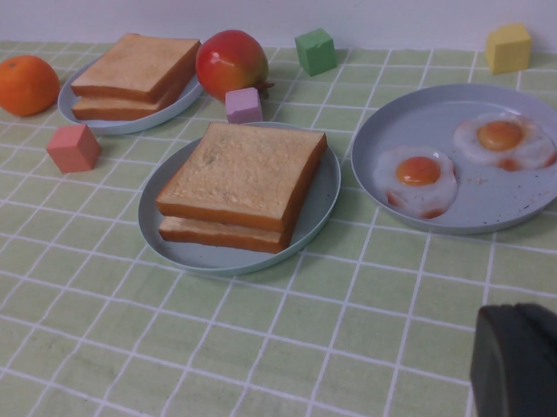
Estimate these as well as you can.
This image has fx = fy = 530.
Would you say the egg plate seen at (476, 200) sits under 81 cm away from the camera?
yes
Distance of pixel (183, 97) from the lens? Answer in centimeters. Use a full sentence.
In camera coordinates, pixel (183, 97) has a depth of 62 cm.
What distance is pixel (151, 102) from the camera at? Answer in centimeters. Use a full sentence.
Looking through the camera, pixel (151, 102) is about 60 cm away.
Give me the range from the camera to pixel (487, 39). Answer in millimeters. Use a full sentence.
From the viewpoint of this photo, pixel (487, 39) is 543 mm away.
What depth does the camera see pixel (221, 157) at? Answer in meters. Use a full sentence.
Relative to the camera, pixel (221, 157) sits at a depth of 0.47 m.
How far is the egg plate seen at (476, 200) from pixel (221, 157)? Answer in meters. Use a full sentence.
Between the egg plate seen at (476, 200) and pixel (221, 157), the distance is 0.22 m.
